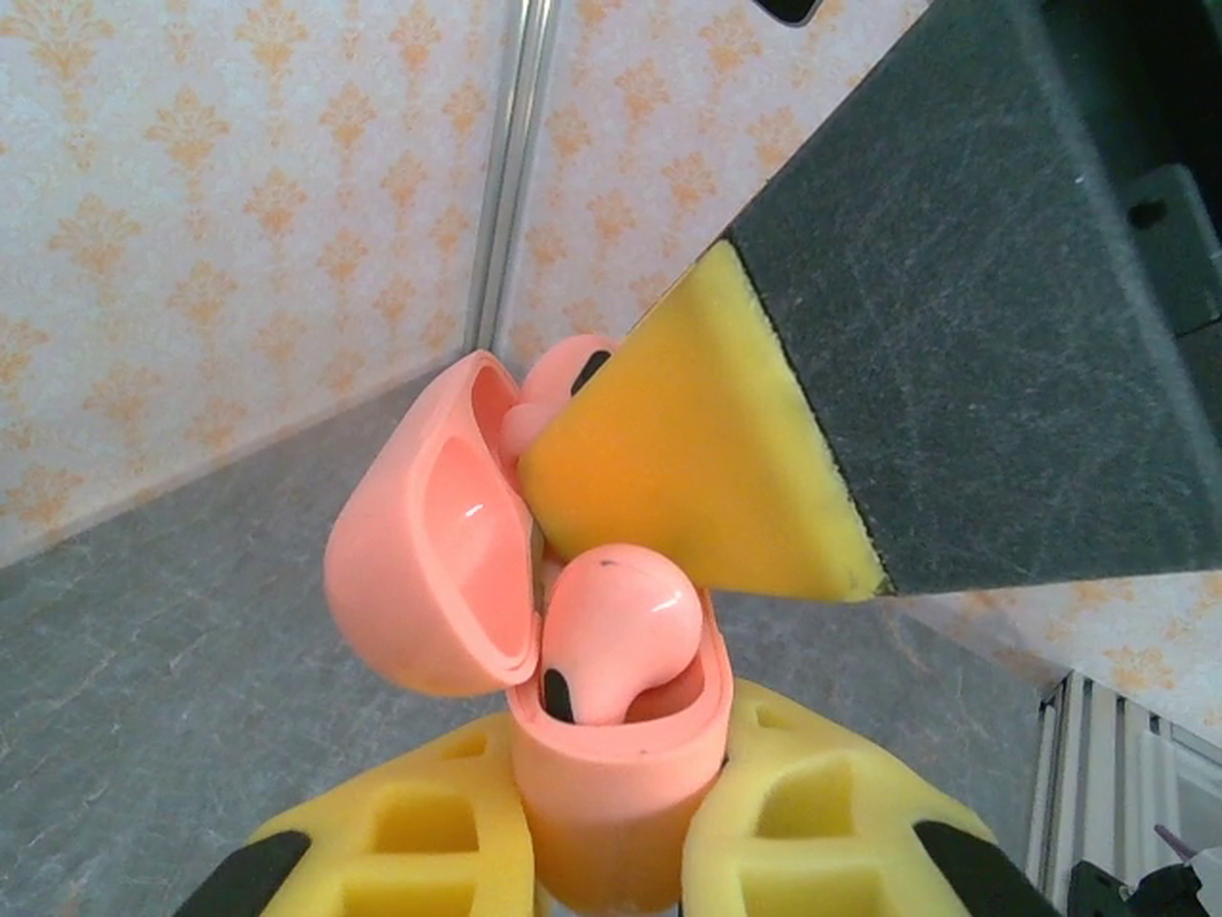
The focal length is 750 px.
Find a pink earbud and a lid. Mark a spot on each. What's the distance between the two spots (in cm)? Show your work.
Pink earbud: pixel (621, 640), depth ≈ 6.7 cm
Lid: pixel (424, 554), depth ≈ 5.7 cm
Gap across the image ≈ 1.8 cm
Depth gap = 6.7 − 5.7 = 1.0 cm
Total distance = √(gap across the image² + depth gap²) = √(1.8² + 1.0²) = 2.1 cm
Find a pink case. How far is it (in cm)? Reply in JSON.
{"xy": [611, 784], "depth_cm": 6.3}
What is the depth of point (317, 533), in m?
0.63
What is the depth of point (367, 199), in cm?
68.4
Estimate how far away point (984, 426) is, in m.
0.06
